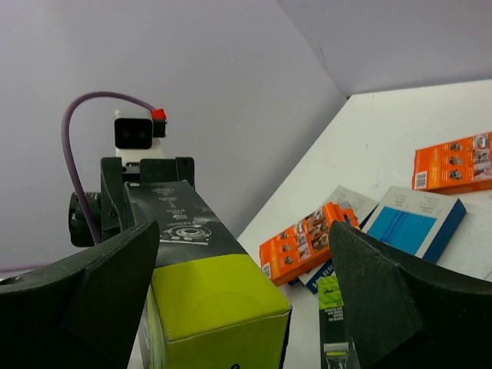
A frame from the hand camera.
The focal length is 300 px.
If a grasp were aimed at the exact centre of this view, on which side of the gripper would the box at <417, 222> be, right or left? Right.
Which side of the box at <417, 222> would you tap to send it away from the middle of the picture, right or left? Left.
